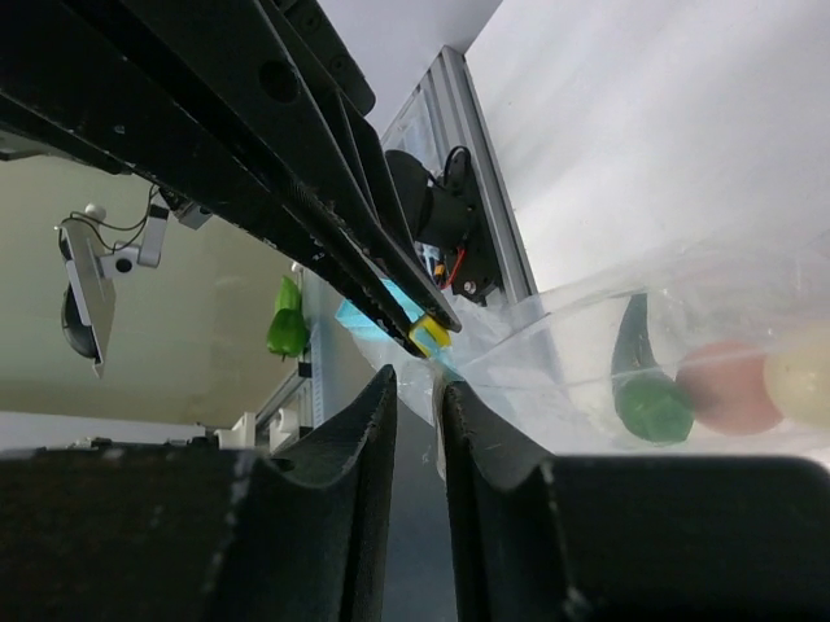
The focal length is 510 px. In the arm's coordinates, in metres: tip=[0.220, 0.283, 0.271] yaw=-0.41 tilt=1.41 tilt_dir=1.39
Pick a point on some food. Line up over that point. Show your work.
Food: pixel (721, 375)
Spot straight below the gripper: (784, 443)
Error right in the image ~ -0.023 m
Error up in the image ~ 0.046 m
Image right, in the arm's axes = (cos(yaw), sin(yaw)) = (cos(-0.41), sin(-0.41)) = (0.917, -0.399)
Image up, in the arm's axes = (-sin(yaw), cos(yaw)) = (0.399, 0.917)
Move = error right * image right + error up * image up = -0.023 * (0.917, -0.399) + 0.046 * (0.399, 0.917) = (-0.003, 0.051) m
Target = tip + move = (0.220, 0.283) + (-0.003, 0.051) = (0.217, 0.334) m
Length of the move = sqrt((-0.003)**2 + 0.051**2) = 0.051 m
Lined up already (within 0.02 m)? 0.051 >= 0.02, so no
